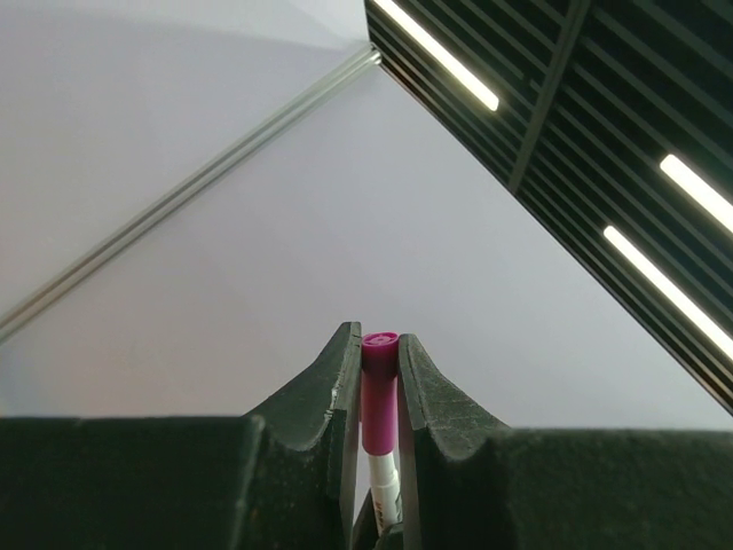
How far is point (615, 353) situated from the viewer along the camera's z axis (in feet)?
2.71

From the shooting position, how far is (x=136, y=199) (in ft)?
3.04

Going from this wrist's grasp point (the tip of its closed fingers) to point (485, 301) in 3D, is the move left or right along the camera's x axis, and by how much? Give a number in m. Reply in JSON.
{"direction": "right", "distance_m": 0.207}

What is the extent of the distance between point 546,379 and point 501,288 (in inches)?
6.88

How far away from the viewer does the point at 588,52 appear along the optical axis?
230.6 cm

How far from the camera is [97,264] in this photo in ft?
3.11

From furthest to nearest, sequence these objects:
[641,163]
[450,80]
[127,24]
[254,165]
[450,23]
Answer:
[450,80]
[450,23]
[641,163]
[254,165]
[127,24]

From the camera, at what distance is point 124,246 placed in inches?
37.83

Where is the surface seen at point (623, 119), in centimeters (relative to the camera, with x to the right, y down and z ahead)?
(125.5, -75.6, 236.3)

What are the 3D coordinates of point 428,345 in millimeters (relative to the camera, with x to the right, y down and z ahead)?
(109, 123, 859)

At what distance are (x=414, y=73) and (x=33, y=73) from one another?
3.40 metres

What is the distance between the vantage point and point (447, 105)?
3592 millimetres

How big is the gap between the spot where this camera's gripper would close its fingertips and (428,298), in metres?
0.74

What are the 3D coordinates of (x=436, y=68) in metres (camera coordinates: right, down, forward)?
(0.487, -1.419, 3.387)

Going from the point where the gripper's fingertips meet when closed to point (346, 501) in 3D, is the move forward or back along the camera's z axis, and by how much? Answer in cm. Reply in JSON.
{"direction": "back", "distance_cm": 5.6}

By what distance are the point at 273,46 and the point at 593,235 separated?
273.8 centimetres

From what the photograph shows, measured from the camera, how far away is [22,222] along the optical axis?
79.6 centimetres

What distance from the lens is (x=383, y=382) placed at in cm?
14.3

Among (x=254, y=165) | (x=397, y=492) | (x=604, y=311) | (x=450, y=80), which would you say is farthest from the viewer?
(x=450, y=80)

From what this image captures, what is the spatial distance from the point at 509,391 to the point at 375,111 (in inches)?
23.56

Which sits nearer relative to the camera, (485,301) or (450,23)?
(485,301)

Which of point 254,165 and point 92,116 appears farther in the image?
point 254,165

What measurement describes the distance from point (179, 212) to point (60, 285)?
10.06 inches

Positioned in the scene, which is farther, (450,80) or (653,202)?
(450,80)

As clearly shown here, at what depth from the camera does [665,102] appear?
2.05 metres

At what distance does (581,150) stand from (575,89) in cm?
36.7

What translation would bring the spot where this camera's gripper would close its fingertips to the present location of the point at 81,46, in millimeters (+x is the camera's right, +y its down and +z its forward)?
(-372, -316, 499)
